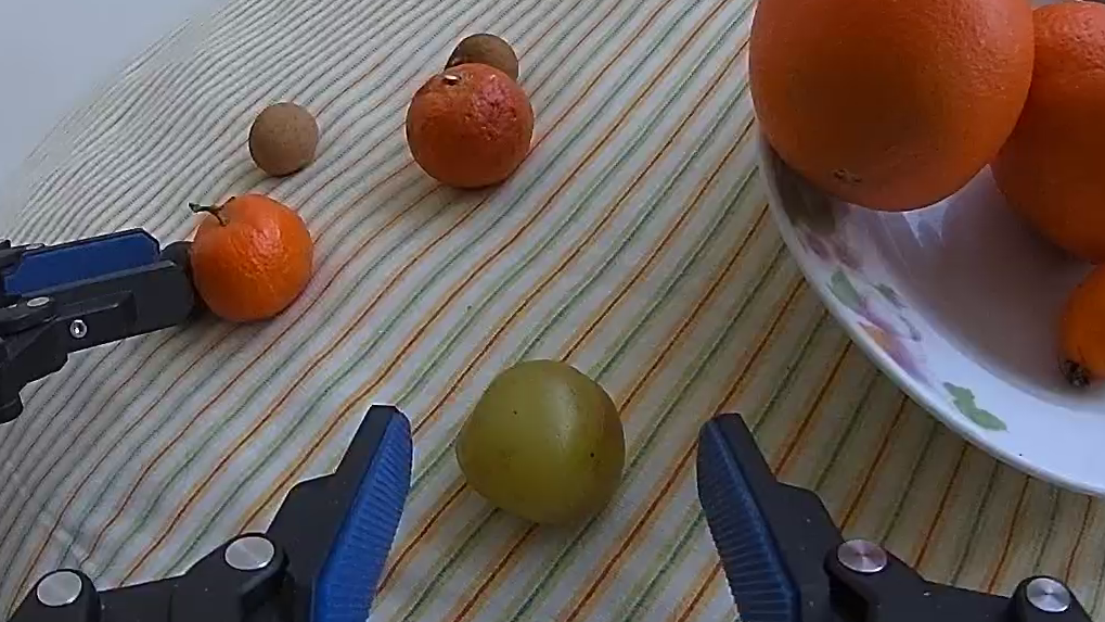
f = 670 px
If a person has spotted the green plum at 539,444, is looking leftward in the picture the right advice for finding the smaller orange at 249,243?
yes

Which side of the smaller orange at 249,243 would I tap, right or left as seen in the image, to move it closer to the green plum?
left

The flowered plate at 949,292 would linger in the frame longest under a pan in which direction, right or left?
right

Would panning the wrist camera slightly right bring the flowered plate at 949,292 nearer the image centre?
yes

